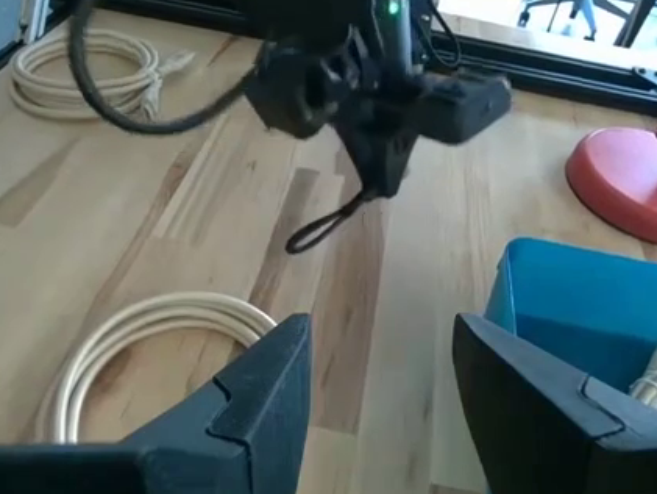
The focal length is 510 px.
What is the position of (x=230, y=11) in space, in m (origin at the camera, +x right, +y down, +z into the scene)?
(-0.119, -0.285, 0.614)

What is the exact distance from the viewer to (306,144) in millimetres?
481

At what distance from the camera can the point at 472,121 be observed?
0.270 metres

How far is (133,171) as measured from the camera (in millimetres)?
432

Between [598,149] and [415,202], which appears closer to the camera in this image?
[415,202]

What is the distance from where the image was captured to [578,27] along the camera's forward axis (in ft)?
9.468

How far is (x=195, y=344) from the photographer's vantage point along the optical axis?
0.328 m

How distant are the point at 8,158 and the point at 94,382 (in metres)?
0.233

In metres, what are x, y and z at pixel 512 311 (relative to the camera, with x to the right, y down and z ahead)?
(0.107, 0.037, 0.289)

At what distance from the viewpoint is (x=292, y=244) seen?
39.4cm

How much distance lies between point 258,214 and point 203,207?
0.045 meters

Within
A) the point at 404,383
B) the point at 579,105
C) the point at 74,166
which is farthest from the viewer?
the point at 579,105

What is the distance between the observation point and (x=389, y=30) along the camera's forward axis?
27.3cm

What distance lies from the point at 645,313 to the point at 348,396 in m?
0.218

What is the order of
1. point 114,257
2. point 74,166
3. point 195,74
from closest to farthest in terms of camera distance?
point 114,257 < point 74,166 < point 195,74

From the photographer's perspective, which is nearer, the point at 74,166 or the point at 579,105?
the point at 74,166

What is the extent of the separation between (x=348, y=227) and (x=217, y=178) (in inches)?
4.77

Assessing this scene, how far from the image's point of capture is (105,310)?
1.110 feet

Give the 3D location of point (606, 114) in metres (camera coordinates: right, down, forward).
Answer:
(0.325, -0.155, 0.579)

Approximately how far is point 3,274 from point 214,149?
196 mm

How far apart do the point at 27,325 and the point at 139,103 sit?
0.247 meters

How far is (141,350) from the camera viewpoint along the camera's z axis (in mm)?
322
